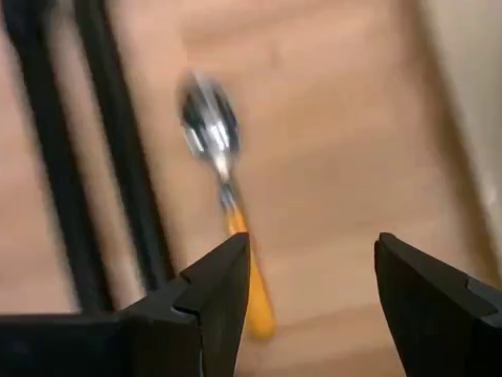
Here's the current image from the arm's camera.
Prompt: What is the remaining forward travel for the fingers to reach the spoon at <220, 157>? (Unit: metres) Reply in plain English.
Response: The forward distance from the fingertips along the approach axis to the spoon at <220, 157> is 0.148 metres.

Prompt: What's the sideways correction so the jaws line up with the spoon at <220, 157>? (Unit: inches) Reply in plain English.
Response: Compared with the fingertips, the spoon at <220, 157> sits off to the side by 2.4 inches left.

